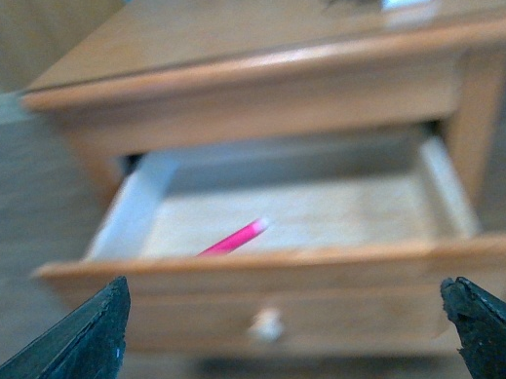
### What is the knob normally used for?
Pulling the drawer open or closed.

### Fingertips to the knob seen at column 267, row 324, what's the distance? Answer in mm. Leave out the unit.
236

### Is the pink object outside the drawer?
No, it's inside.

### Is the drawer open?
Yes, it's open.

